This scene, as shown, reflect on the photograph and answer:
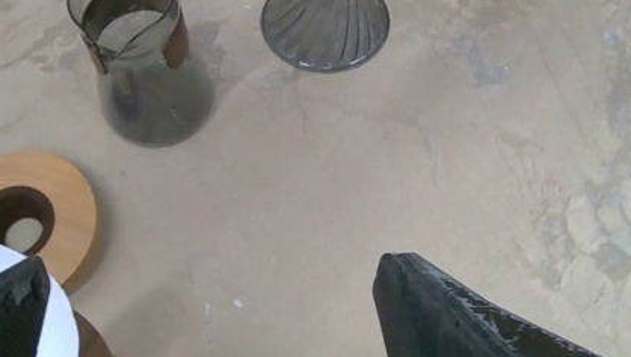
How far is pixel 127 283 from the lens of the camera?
0.45m

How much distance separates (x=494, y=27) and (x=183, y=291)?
337 mm

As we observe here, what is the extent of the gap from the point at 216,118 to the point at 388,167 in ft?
0.46

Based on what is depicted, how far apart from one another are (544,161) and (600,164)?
0.04 metres

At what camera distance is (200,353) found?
0.44 meters

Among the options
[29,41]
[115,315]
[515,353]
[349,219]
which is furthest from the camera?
[29,41]

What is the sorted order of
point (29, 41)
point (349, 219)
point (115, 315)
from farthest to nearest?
point (29, 41), point (349, 219), point (115, 315)

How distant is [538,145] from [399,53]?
0.433 feet

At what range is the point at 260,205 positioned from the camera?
0.48 metres

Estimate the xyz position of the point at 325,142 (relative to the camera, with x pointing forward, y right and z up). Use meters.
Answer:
(0.508, 0.006, 0.028)

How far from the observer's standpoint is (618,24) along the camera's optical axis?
0.56m

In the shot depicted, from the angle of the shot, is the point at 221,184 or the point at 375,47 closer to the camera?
the point at 221,184

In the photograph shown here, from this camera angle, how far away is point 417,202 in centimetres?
48.8

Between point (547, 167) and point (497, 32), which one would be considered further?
point (497, 32)

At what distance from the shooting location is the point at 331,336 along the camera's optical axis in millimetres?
444

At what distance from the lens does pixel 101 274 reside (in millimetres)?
456

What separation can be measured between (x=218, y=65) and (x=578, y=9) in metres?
0.31

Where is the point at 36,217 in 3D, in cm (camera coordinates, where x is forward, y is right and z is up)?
(46.3, -20.6, -2.9)

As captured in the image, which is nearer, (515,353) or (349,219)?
(515,353)

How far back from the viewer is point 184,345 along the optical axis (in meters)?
0.44

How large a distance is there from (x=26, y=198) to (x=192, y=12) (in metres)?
0.22

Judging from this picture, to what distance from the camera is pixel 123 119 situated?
18.86 inches

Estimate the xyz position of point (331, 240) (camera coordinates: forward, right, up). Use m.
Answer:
(0.473, 0.010, -0.044)
